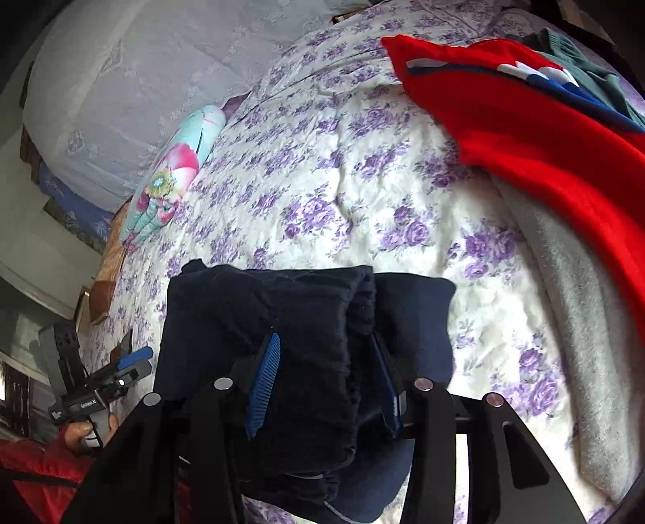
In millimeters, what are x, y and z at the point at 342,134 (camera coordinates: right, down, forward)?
(25, -197, 308)

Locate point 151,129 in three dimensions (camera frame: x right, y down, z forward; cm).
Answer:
(-66.5, -55.9, 65.9)

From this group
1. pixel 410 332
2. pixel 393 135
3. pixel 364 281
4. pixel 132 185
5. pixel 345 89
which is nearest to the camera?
pixel 410 332

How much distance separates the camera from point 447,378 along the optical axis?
124 millimetres

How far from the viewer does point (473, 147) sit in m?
0.156

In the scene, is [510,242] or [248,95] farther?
[248,95]

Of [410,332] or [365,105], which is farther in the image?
[365,105]

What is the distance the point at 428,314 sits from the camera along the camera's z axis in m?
0.134

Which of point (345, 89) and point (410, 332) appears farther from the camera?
point (345, 89)

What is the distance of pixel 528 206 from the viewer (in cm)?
12.0

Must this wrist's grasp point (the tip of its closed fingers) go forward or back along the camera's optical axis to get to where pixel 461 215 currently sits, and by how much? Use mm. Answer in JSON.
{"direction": "forward", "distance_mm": 37}

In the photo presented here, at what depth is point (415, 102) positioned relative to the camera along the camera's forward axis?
0.830 ft

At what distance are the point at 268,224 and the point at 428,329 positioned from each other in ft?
0.736

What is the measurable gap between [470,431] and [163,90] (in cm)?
102.5

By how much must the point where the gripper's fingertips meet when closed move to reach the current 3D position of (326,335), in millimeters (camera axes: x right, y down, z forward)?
(0, -3, 3)

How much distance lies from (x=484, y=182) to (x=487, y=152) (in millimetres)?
28

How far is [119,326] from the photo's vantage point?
1.605ft

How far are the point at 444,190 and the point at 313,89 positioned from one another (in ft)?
1.433

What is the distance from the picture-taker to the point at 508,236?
0.138 m

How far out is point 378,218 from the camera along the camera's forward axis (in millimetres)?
212

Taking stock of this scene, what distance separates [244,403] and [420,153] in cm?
25.2

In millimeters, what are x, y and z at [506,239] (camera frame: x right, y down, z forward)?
(128, -25, 138)

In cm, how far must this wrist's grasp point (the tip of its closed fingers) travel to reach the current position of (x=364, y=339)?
2.1

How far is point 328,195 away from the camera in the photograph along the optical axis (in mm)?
264

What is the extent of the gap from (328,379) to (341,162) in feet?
0.810

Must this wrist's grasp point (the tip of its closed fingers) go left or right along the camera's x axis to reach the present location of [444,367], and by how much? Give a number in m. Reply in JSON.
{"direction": "right", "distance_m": 0.068}

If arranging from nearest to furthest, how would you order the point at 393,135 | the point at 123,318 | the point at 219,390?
the point at 219,390
the point at 393,135
the point at 123,318
